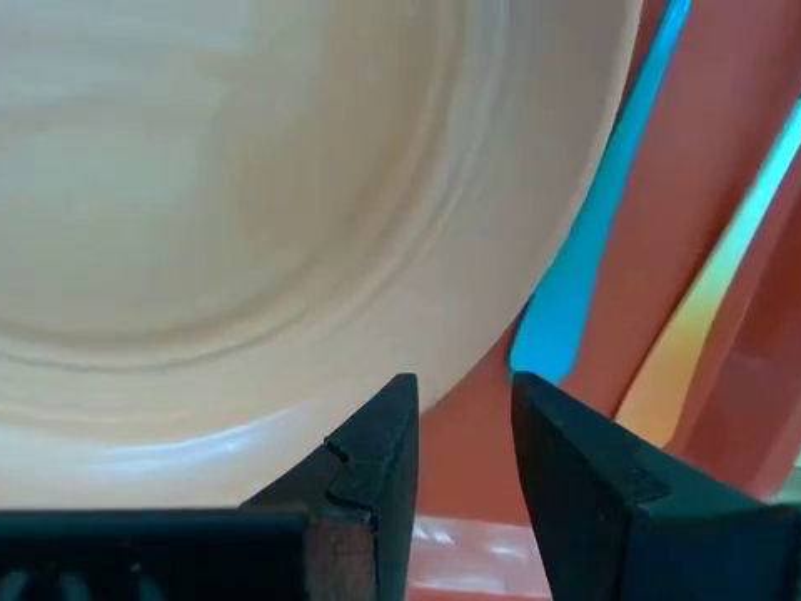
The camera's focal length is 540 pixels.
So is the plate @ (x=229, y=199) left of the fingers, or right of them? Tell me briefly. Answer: To center on the plate @ (x=229, y=199), the arm must translate left.
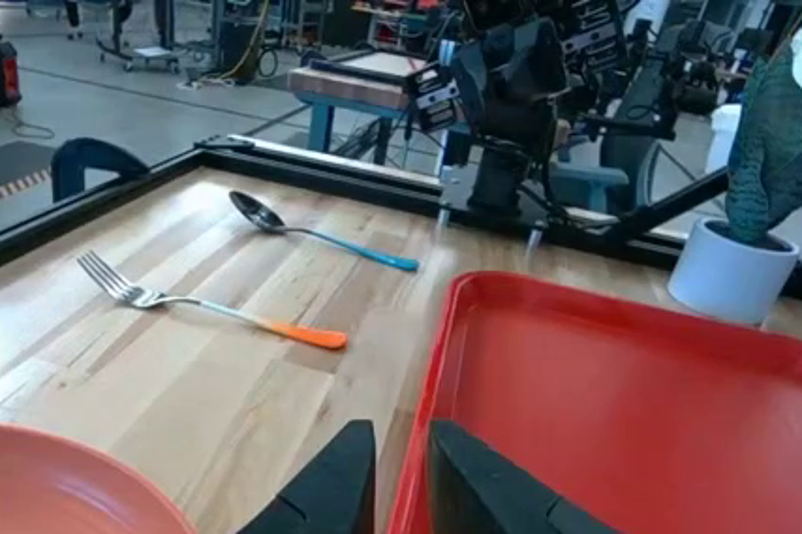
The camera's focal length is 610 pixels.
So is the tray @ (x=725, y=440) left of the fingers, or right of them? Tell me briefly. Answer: To center on the tray @ (x=725, y=440), the arm must translate right.
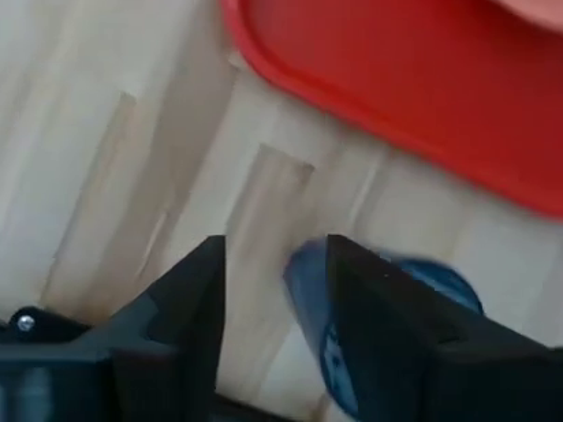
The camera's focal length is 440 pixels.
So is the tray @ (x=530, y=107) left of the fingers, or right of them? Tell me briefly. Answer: To center on the tray @ (x=530, y=107), the arm must translate right.
